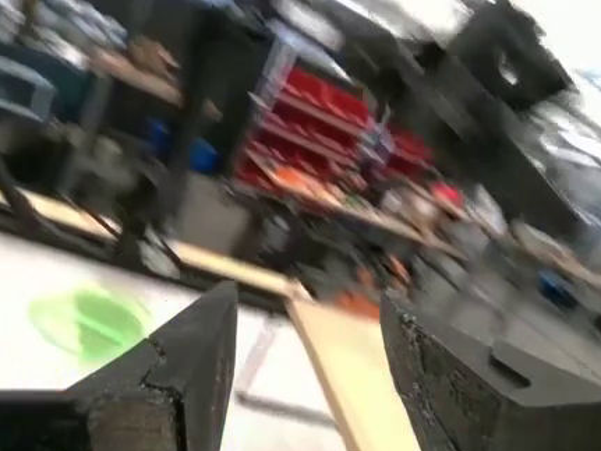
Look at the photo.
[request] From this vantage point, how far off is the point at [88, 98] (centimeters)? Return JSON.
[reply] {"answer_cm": 240}
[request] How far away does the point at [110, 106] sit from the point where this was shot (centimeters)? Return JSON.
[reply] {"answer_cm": 272}
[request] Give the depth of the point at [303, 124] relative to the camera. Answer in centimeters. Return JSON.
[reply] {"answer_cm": 388}
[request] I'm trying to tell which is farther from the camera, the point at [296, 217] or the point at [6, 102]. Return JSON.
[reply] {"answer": "point at [296, 217]"}
